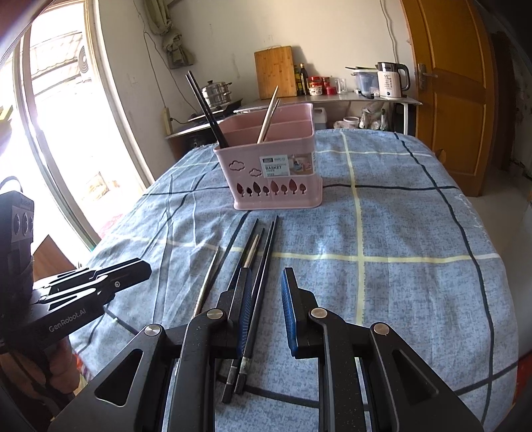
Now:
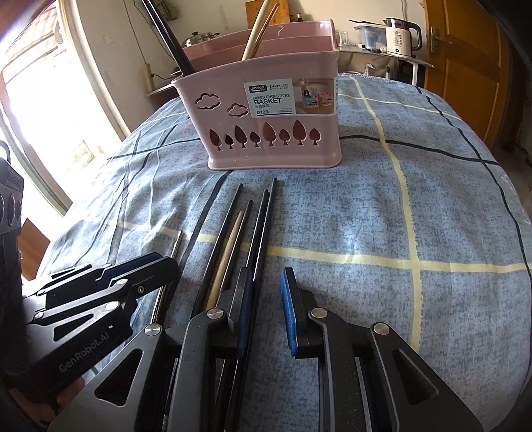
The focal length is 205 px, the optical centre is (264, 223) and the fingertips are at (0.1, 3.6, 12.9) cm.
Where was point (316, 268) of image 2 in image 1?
[300, 262]
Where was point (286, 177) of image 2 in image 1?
[285, 214]
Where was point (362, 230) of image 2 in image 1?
[328, 242]
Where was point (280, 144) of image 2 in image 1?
[281, 193]
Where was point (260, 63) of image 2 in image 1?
[269, 145]
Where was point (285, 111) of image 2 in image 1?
[284, 173]
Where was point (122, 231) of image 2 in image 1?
[172, 247]
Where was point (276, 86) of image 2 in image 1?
[278, 159]
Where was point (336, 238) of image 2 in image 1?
[312, 247]
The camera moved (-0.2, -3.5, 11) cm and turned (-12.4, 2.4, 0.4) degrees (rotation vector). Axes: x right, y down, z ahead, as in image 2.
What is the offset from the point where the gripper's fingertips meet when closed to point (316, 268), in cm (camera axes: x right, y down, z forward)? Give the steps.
Same point in image 1: (300, 262)
Lens distortion: small
Corrected for the turn = (300, 262) rotated by (12.4, -2.4, -0.4) degrees = (291, 217)
Parallax in y = 217 - 268 = -51 px
Pixels from centre = 217 - 223 = -6 px
Depth = (focal length · move down - pixels from centre · move ahead) / parallax = (205 · (-3.5) - (-6) · 11) / (-51) = (-717.5 - (-66)) / (-51) = -651.5 / (-51) = 12.8 cm
Right of the camera ≈ 3.4 cm
Down from the camera ≈ 2.9 cm
Offset = (right, down, depth) - fingertips = (3.4, 2.9, 12.8) - (0.1, 3.6, 12.9) = (3.3, -0.7, -0.1) cm
Between the fingers? maybe
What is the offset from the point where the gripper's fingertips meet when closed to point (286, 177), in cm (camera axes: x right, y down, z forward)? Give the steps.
Same point in image 1: (285, 214)
Lens distortion: small
Corrected for the turn = (285, 214) rotated by (12.4, -2.4, -0.4) degrees = (277, 168)
Parallax in x = 277 - 286 = -9 px, too small to triangulate
Estimated depth ≈ 18.3 cm
Right of the camera = (x - centre x) · depth / focal length = (286 - 264) · 18.3 / 205 = 2.0 cm
Down from the camera = (y - centre y) · depth / focal length = (177 - 223) · 18.3 / 205 = -4.1 cm
Offset = (right, down, depth) - fingertips = (2.0, -4.1, 18.3) - (0.1, 3.6, 12.9) = (1.9, -7.7, 5.4) cm
Between the fingers? no
